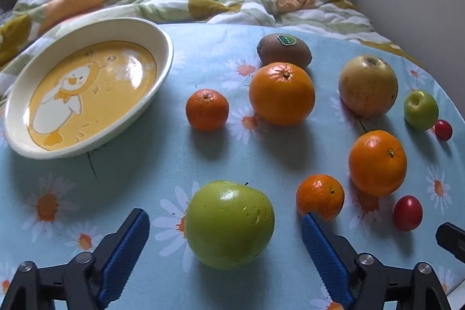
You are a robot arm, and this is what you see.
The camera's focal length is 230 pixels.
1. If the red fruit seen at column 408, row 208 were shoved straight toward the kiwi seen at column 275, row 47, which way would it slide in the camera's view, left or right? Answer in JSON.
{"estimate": "left"}
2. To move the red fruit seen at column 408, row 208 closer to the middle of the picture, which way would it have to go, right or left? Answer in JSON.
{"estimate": "left"}
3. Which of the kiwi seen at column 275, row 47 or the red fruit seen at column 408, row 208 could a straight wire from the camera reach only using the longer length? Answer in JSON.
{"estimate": "the kiwi"}
